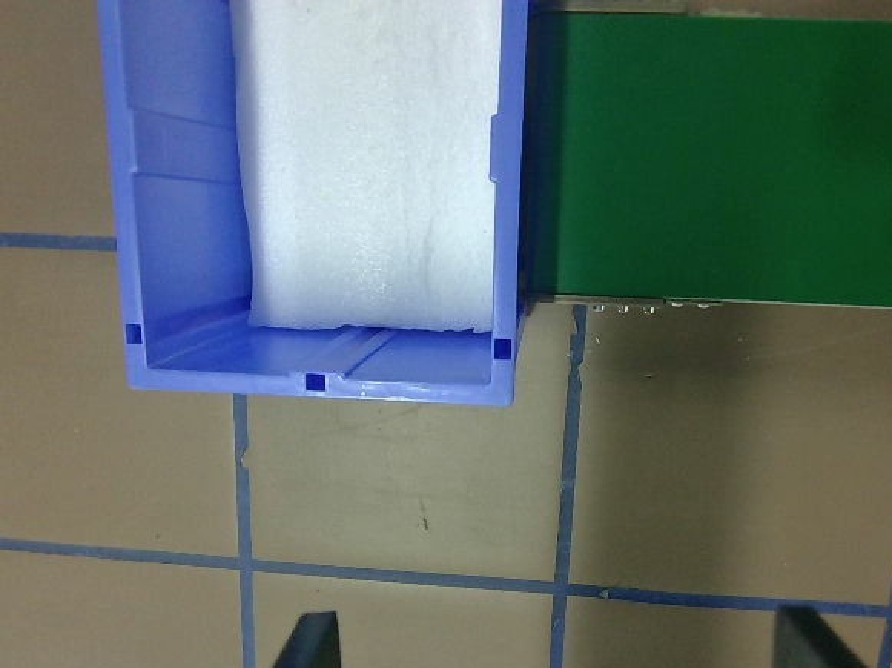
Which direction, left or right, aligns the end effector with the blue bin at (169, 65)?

left

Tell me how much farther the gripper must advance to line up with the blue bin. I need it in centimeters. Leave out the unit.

23.6

